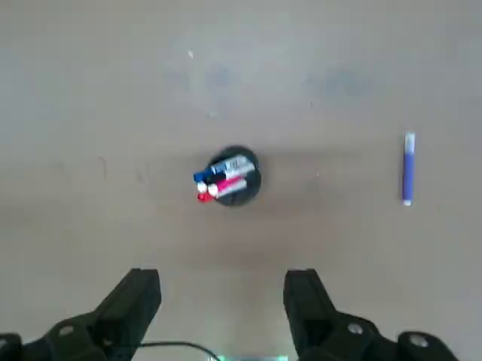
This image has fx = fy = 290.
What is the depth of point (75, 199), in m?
0.585
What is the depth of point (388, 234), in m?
0.573
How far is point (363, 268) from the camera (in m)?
0.595
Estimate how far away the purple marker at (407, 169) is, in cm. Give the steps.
Physical size ≈ 13.9 cm
Edges: (406, 205), (410, 132)
Apparent size = √((410 - 406)² + (205 - 132)²) = 73 px
Depth = focal length × physical size / apparent size = 290 × 13.9 / 73 = 55.2 cm
